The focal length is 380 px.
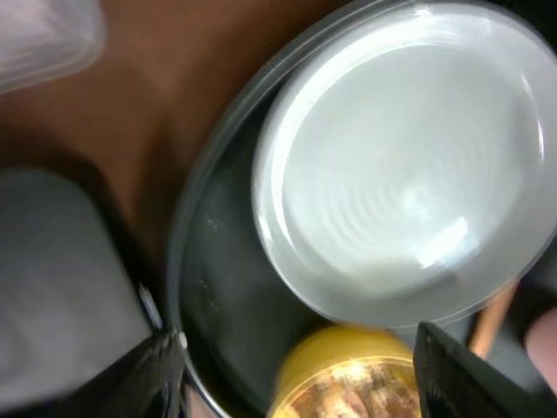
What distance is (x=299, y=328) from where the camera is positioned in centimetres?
25.5

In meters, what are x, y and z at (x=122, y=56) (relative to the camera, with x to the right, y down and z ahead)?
(-0.075, -0.074, 0.187)

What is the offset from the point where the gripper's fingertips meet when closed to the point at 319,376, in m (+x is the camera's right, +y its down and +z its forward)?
(0.020, 0.066, 0.127)

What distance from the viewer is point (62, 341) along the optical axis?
9.41 inches

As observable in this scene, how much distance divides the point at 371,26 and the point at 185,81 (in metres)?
0.095

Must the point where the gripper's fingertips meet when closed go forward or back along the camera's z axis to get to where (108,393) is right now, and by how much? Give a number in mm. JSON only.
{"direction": "back", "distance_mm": 32}

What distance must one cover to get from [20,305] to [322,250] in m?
0.180

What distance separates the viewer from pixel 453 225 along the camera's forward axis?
0.236m

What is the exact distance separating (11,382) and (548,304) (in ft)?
1.234

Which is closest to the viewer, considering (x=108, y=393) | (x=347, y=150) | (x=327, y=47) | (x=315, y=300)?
(x=108, y=393)

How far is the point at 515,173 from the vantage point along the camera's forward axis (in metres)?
0.226

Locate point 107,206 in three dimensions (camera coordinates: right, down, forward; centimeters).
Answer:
(-9.4, -0.2, 21.3)

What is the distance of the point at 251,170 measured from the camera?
0.210 m

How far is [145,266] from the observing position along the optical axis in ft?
0.749

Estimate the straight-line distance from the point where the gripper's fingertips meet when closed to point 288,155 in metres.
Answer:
0.124

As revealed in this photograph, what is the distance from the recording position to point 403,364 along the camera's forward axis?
228mm

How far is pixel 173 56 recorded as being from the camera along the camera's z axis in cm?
18.9

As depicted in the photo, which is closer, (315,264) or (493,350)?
(315,264)

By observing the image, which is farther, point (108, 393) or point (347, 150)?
point (347, 150)

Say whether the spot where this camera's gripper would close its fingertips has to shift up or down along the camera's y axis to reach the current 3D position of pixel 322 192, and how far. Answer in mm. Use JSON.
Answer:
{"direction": "up", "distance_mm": 44}

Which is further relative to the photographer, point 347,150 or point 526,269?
point 526,269

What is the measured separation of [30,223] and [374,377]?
0.746 feet

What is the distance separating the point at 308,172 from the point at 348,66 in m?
0.059

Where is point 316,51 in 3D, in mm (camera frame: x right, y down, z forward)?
(18, -75, 178)

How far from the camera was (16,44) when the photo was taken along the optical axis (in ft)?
0.595

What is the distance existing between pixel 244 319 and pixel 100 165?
12.7 centimetres

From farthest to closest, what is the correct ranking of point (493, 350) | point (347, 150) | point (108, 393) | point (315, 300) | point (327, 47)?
1. point (493, 350)
2. point (315, 300)
3. point (347, 150)
4. point (327, 47)
5. point (108, 393)
